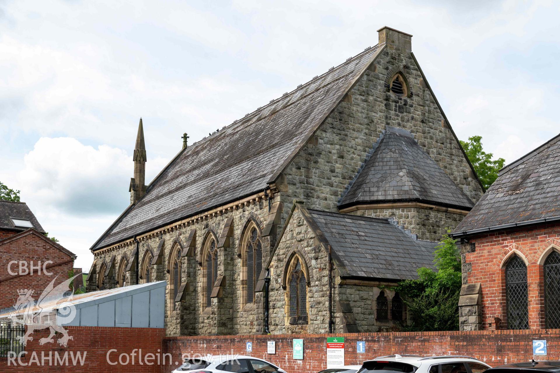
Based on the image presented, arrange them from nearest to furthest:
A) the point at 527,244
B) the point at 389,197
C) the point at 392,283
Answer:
1. the point at 527,244
2. the point at 392,283
3. the point at 389,197

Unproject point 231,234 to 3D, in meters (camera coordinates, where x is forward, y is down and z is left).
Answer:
(29.44, 2.12, 2.16)

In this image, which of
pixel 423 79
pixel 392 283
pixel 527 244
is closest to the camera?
pixel 527 244

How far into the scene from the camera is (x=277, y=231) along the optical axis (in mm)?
25688

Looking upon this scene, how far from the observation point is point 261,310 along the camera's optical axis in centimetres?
2452

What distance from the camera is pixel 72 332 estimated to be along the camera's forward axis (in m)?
24.1

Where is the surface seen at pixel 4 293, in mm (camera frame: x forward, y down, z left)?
(41344, 6665, 17125)

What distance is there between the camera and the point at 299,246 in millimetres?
22250

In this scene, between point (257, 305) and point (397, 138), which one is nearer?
point (257, 305)

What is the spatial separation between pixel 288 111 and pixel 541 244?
2044cm

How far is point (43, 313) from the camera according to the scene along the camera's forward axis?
2498 cm

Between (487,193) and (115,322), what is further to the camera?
(115,322)

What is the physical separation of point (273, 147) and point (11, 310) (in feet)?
65.1

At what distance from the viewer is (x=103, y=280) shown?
45.8 meters

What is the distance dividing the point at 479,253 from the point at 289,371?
6.43 meters

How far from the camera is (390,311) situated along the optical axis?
71.5 ft

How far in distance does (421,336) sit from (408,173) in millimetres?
12643

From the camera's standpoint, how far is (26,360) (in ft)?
74.1

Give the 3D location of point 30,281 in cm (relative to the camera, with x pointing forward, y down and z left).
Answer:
(4297, 615, 1612)

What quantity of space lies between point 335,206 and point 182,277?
10041 millimetres

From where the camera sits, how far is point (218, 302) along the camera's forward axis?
94.6 feet

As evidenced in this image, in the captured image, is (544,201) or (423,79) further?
(423,79)

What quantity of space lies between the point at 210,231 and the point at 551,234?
1771 cm
